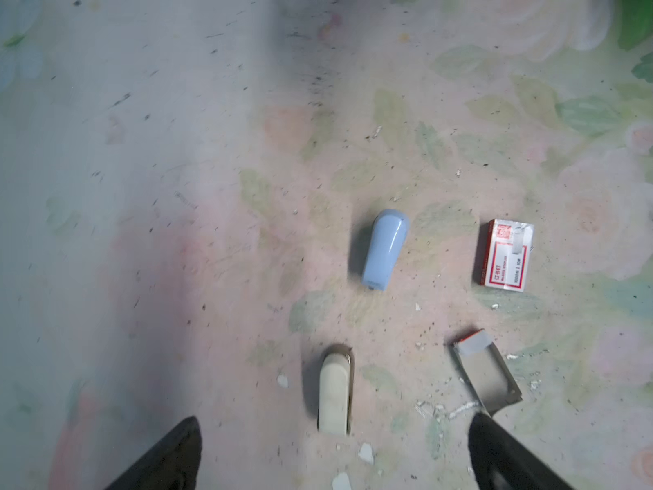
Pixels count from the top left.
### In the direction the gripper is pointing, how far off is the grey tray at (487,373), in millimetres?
104 millimetres

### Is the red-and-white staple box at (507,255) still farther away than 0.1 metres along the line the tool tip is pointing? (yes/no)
yes

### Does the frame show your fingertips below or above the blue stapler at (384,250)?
below

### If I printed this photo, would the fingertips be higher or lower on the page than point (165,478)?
higher

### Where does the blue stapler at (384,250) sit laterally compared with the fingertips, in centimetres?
4.3 centimetres to the right

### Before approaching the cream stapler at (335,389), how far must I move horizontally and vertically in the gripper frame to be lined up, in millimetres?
4 millimetres to the right, 85 millimetres down

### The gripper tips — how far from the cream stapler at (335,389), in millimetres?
123 millimetres

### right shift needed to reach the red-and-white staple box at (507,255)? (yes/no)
yes

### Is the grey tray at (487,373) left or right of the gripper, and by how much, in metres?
0.130 metres to the right

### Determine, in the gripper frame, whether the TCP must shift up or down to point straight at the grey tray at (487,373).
down

